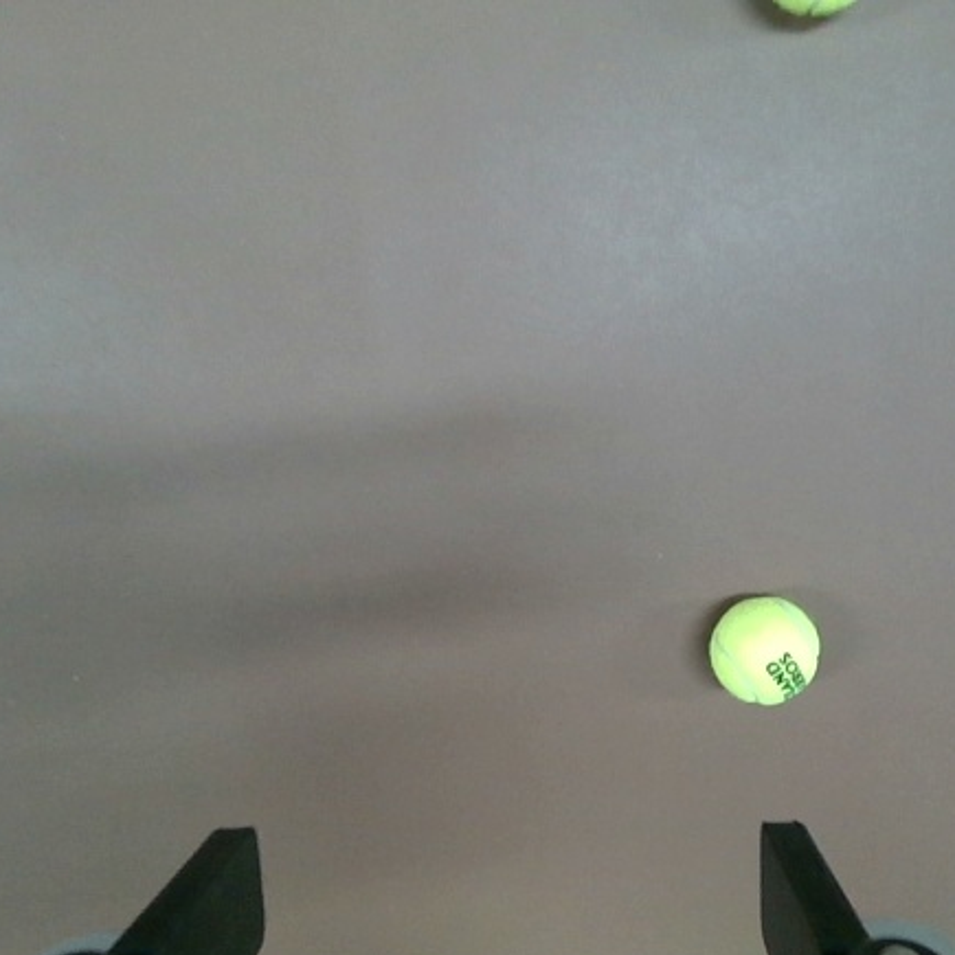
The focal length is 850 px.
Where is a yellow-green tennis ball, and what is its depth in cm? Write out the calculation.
Location: (765, 646)
Edges: (710, 650), (817, 650)
Size in pixels = 817 - 710 = 107 px
True size ≈ 6.6 cm
Distance = focal length · true size / size in pixels = 850 · 6.6 / 107 = 52.4 cm
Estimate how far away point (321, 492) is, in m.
0.552
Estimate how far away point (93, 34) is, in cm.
48.4
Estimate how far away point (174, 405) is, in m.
0.537
